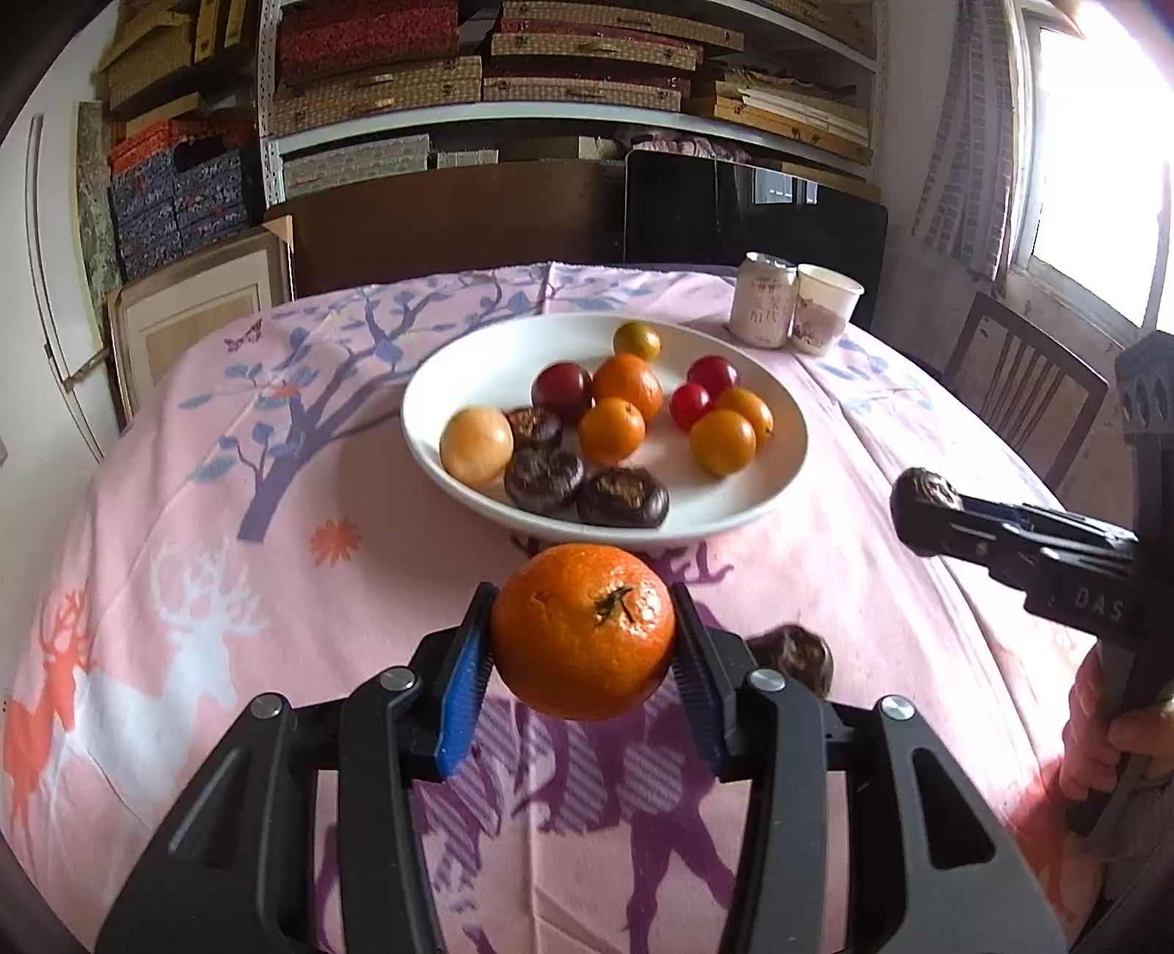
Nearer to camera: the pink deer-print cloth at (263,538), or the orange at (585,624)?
Looking at the pink deer-print cloth at (263,538) and the orange at (585,624), what sits nearer the lens is the orange.
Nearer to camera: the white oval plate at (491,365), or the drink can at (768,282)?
Looking at the white oval plate at (491,365) and the drink can at (768,282), what sits nearer the lens is the white oval plate.
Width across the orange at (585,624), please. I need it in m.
Width-wise, the orange at (585,624) comes in at 0.042 m.
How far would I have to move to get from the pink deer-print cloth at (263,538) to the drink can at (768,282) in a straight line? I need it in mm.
The segment joining the pink deer-print cloth at (263,538) and the drink can at (768,282) has a length of 458 mm.
